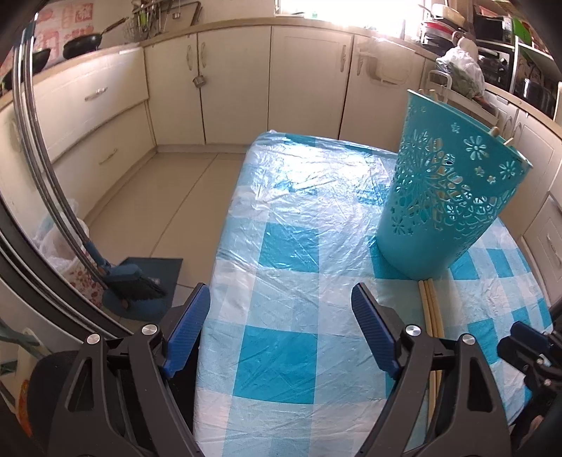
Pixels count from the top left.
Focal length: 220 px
camera-nearest of the surface at [390, 253] and the surface at [362, 100]: the surface at [390, 253]
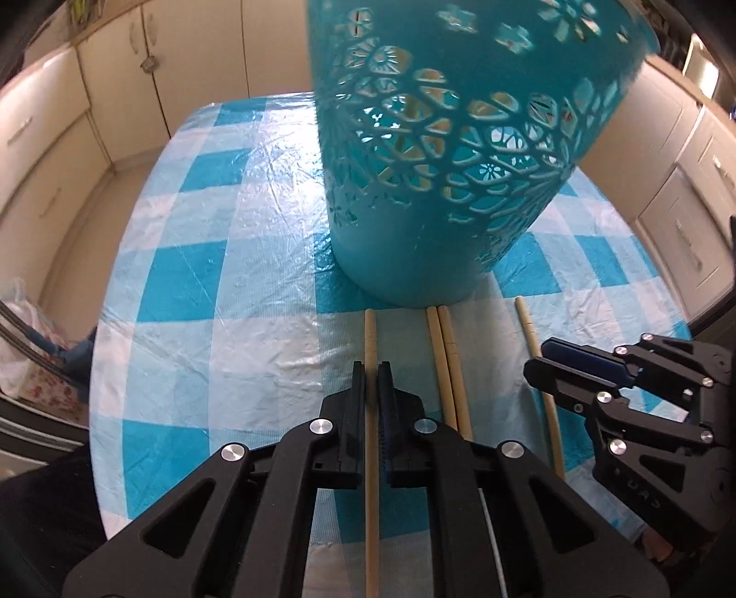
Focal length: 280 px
camera-nearest of the surface at [343, 346] and the surface at [288, 246]: the surface at [343, 346]
